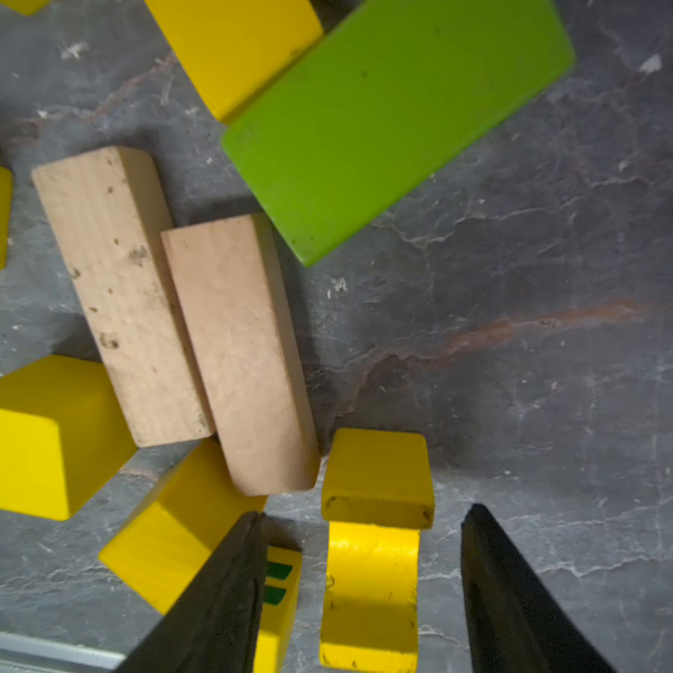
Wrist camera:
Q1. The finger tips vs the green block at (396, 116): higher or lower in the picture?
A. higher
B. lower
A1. B

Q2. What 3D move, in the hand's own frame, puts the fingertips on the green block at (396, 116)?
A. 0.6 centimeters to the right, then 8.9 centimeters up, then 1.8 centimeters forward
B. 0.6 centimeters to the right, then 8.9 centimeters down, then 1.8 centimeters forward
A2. A

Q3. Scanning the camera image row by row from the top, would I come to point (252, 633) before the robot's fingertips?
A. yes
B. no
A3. B

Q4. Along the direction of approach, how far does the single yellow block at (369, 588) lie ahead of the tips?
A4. 0.8 centimeters

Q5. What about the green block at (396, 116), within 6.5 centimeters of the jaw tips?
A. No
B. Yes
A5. A

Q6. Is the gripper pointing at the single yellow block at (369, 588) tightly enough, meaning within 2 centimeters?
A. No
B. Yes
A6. A

